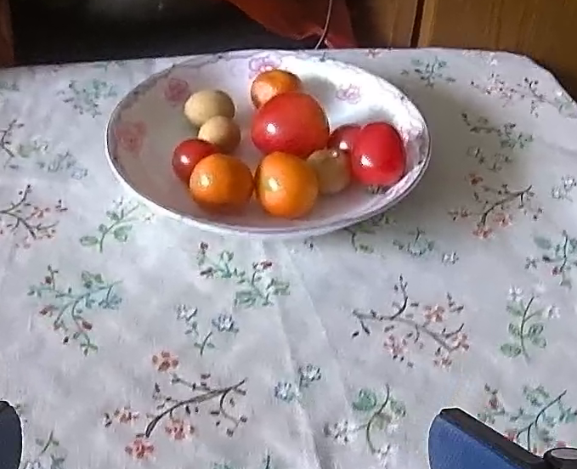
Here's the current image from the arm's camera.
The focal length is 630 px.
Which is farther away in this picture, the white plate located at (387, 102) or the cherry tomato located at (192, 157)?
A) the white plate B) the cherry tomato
A
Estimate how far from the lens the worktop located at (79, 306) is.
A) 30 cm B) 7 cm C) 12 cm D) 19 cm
A
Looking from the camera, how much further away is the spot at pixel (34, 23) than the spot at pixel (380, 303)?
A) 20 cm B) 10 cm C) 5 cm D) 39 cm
A
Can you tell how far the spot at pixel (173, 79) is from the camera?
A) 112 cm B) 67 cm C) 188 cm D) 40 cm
D
